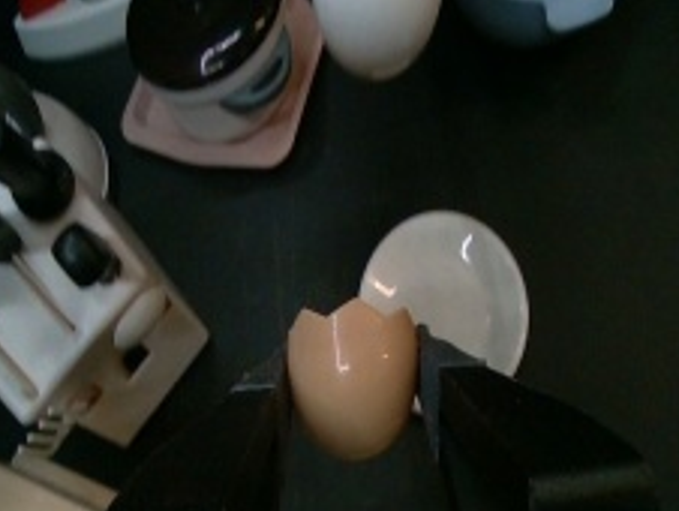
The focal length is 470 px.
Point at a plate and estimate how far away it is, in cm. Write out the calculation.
Pixel: (452, 272)
Endpoints: (383, 241), (527, 315)
Span in the image = √((527 − 383)² + (315 − 241)²) = 162 px
True span ≈ 9.4 cm
Depth = focal length × true span ÷ span in the image = 470 × 9.4 ÷ 162 = 27.3 cm
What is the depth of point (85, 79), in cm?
41.1
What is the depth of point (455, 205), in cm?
31.3
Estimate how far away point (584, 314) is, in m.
0.277
